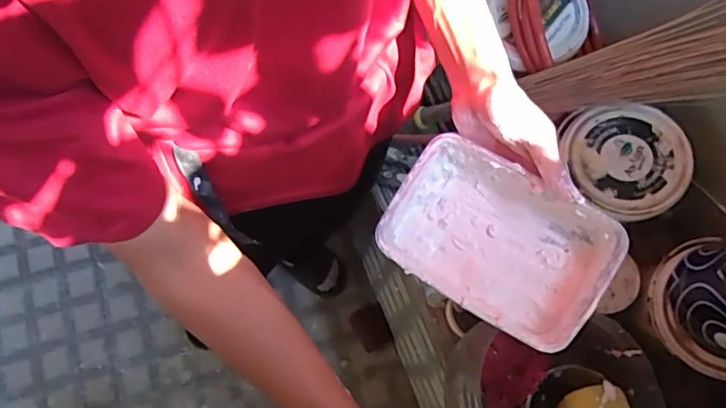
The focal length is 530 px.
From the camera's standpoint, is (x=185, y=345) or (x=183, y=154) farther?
(x=185, y=345)

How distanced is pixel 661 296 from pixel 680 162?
193mm

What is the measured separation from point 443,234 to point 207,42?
9.92 inches

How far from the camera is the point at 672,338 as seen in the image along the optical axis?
0.72m

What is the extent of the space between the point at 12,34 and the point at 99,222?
0.436 ft

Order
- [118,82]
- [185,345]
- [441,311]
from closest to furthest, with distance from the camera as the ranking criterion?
[118,82]
[441,311]
[185,345]

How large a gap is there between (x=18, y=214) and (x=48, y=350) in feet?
4.09

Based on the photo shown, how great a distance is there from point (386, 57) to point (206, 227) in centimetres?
22.6

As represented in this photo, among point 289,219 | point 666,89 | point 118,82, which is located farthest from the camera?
point 289,219

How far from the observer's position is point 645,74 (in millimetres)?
712

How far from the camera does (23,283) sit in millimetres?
1392

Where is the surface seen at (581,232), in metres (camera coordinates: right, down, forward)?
(0.178, 0.023, 0.447)

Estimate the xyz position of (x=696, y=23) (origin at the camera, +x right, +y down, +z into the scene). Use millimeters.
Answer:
(395, -214, 659)

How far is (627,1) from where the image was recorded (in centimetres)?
83.7

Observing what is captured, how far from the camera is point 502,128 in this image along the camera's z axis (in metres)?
0.41

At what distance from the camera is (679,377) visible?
0.95 metres

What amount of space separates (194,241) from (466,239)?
22.5 centimetres

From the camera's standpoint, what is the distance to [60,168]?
287mm

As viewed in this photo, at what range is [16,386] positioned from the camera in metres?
1.31

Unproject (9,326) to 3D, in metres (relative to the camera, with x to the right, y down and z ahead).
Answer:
(-0.939, 0.326, 1.350)

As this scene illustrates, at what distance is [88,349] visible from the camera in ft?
4.43

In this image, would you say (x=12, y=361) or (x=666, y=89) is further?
(x=12, y=361)

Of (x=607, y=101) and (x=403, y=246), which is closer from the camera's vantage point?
(x=403, y=246)
